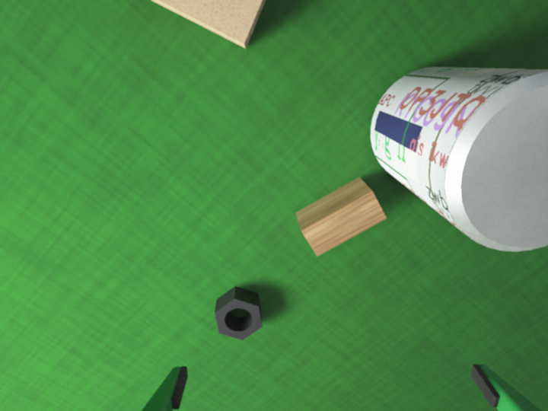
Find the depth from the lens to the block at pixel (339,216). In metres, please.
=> 0.237 m
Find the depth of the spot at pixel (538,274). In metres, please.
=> 0.296 m
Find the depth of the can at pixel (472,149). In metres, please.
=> 0.142 m
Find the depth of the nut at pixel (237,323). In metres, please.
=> 0.288 m
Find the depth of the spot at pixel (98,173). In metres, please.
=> 0.249 m
